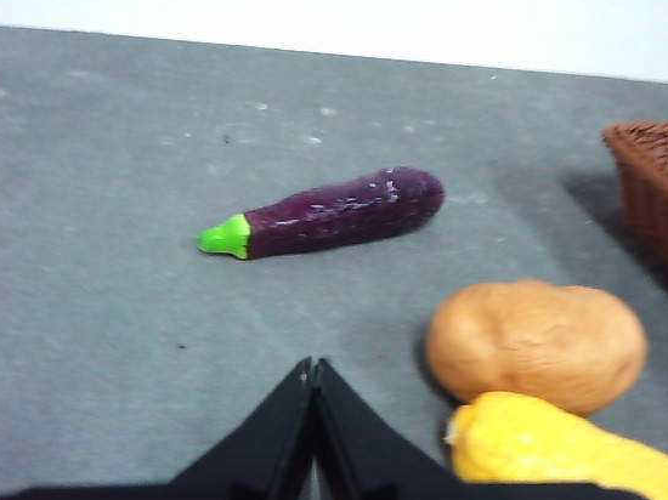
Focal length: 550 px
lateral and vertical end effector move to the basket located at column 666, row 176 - 0.223 metres right; 0.002 metres up
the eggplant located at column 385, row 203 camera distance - 0.352 metres
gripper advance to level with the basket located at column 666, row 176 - 0.232 metres
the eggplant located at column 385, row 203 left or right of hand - right
